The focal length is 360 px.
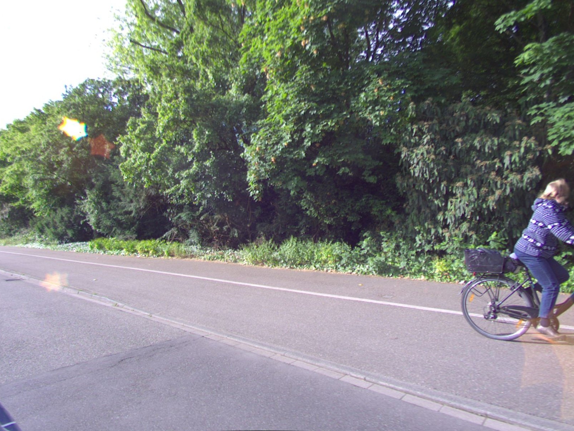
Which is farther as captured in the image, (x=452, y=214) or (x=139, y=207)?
(x=139, y=207)

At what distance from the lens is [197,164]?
12.6 metres

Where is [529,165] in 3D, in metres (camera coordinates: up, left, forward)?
(0.93, -4.64, 7.19)

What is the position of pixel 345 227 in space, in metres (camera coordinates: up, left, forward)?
(-0.35, -1.68, 10.52)

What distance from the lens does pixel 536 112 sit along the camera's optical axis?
23.8 feet

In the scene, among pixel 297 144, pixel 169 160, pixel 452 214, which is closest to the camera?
pixel 452 214

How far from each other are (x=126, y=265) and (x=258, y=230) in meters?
5.56

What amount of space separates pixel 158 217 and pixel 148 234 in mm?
1178

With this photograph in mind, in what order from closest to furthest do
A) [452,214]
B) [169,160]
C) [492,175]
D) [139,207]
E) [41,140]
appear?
[492,175]
[452,214]
[169,160]
[139,207]
[41,140]

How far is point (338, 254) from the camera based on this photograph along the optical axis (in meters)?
9.14

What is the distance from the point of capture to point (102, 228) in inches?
749

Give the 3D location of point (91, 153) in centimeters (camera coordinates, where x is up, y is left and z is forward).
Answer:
(396, 1282, 2265)

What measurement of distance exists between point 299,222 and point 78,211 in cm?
1551

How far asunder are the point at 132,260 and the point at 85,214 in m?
8.40

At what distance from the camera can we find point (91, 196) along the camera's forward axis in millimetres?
22056

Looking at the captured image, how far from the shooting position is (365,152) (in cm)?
880

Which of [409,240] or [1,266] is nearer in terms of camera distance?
[409,240]

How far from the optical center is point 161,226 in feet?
61.5

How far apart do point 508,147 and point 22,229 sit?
121 ft

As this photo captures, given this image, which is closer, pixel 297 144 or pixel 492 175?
pixel 492 175

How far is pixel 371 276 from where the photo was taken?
818 cm

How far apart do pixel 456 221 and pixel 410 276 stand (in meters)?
1.45

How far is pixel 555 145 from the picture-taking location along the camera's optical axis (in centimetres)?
762
